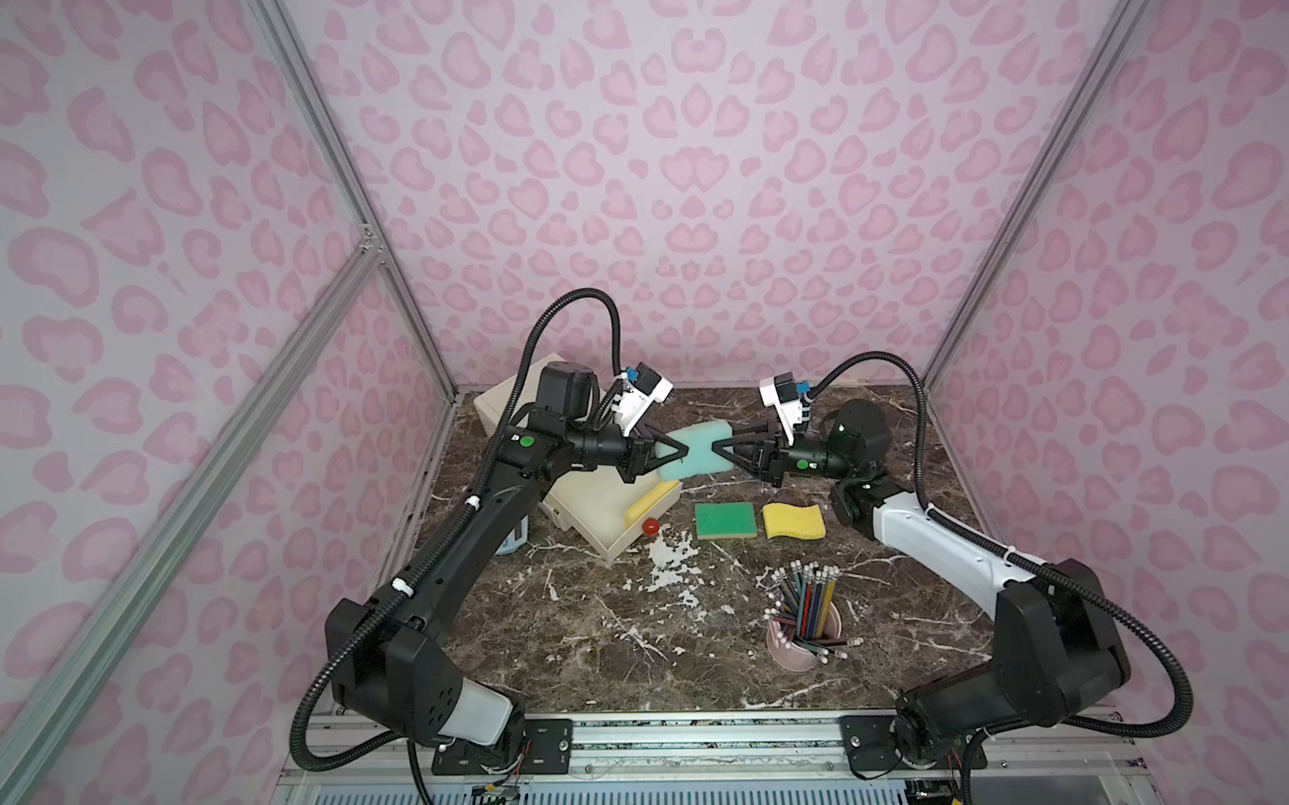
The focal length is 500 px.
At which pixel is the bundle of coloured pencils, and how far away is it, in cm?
(800, 597), 77.7 cm
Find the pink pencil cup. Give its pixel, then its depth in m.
(787, 657), 0.825 m
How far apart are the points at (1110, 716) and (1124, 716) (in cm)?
2.1
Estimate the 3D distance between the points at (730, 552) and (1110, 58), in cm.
96.3
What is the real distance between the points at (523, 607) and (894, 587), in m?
0.667
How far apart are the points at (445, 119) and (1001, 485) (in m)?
1.246
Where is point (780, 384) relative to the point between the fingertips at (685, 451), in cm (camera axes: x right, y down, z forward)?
12.2, -9.1, -5.9
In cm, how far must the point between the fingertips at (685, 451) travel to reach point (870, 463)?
24.6
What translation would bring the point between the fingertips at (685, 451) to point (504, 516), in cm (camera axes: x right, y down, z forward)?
-19.1, 5.5, -21.0
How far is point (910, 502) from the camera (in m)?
0.609
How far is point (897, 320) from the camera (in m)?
1.140
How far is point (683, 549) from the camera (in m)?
0.962
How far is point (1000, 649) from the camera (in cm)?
46.4
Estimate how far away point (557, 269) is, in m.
1.034
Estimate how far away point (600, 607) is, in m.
0.890
